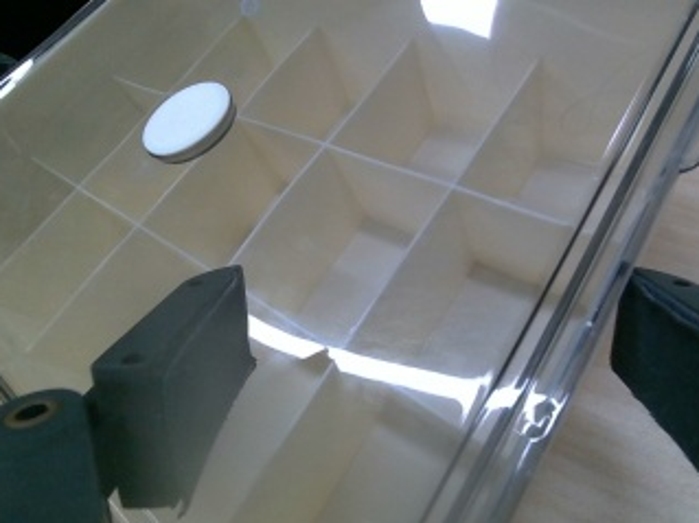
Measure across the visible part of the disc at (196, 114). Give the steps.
Actual span ≈ 3.4 cm
Opposite edges: (155, 156), (225, 86)
Span in the image = sqrt((225 - 155)^2 + (156 - 86)^2) = 99 px
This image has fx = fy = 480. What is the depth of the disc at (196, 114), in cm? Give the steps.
Distance = focal length * actual span / span in the image = 480 * 3.4 / 99 = 16.5 cm
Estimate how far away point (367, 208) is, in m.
0.206
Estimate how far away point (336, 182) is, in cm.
18.9
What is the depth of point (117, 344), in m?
0.070
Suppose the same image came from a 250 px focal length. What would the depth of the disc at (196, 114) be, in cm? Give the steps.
Distance = focal length * actual span / span in the image = 250 * 3.4 / 99 = 8.6 cm
